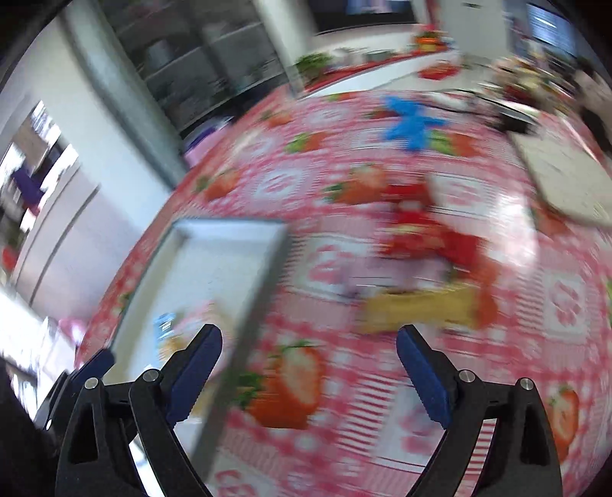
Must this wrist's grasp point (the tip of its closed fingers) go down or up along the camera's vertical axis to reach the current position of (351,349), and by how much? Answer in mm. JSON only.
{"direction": "down", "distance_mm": 33}

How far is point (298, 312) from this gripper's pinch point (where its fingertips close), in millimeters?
79

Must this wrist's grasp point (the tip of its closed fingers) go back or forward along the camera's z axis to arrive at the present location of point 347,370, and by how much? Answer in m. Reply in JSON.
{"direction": "forward", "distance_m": 0.037}

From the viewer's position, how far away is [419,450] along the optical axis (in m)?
0.112

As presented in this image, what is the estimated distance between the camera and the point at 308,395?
0.164m

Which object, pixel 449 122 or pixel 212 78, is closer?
pixel 449 122

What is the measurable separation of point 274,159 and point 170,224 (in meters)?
0.208

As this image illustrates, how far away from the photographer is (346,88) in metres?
1.556

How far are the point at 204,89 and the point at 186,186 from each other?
1.287 meters

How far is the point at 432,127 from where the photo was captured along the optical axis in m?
0.305

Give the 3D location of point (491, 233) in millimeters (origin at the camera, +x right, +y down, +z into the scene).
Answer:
(181, -27, 181)

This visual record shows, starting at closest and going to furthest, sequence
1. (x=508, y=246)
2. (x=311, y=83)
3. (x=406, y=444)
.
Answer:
(x=406, y=444) → (x=508, y=246) → (x=311, y=83)

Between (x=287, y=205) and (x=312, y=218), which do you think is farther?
(x=287, y=205)

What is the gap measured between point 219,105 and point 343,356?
159.7cm

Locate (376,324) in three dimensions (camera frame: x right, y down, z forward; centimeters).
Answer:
(5.2, 4.8, 17.0)

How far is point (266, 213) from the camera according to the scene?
0.981 feet

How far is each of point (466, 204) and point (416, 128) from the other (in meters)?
0.162

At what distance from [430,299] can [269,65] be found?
68.64 inches

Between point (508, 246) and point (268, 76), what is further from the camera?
point (268, 76)

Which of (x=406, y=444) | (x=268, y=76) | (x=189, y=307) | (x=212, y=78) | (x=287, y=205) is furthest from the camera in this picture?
(x=268, y=76)

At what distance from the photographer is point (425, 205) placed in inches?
8.47

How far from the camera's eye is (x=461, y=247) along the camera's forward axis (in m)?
0.172

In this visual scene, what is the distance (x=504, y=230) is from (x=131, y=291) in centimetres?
48.4

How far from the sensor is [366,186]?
10.53 inches

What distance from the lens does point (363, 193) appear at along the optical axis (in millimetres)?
262

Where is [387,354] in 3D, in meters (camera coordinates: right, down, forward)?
(0.060, 0.071, 0.163)

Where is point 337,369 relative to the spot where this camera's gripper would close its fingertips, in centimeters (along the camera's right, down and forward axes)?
(2.2, 4.7, 4.0)
